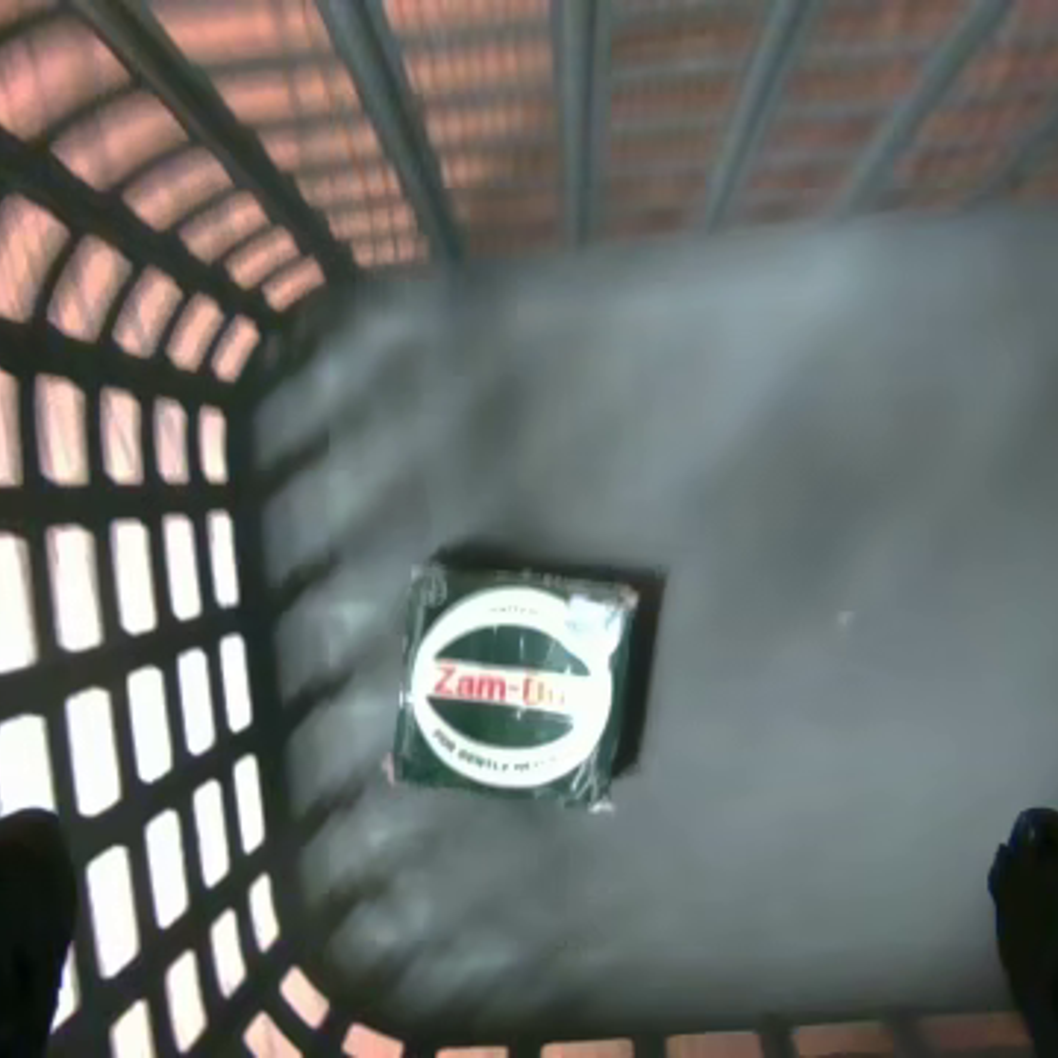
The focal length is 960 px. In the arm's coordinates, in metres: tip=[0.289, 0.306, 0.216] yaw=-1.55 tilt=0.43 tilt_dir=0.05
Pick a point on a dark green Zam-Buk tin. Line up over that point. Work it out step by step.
Dark green Zam-Buk tin: pixel (521, 633)
Going straight down, the gripper lands at: (527, 636)
Offset right in the picture ~ -0.002 m
Offset up in the picture ~ 0.001 m
Picture right, in the arm's axes = (cos(yaw), sin(yaw)) = (cos(-1.55), sin(-1.55)) = (0.021, -1.000)
Picture up, in the arm's axes = (-sin(yaw), cos(yaw)) = (1.000, 0.021)
Move = offset right * picture right + offset up * picture up = -0.002 * (0.021, -1.000) + 0.001 * (1.000, 0.021) = (0.001, 0.002) m
New position = tip + move = (0.289, 0.306) + (0.001, 0.002) = (0.290, 0.308) m
Length of the move = sqrt(0.001**2 + 0.002**2) = 0.002 m
Lined up before moving (within 0.02 m)? 0.002 < 0.02, so yes
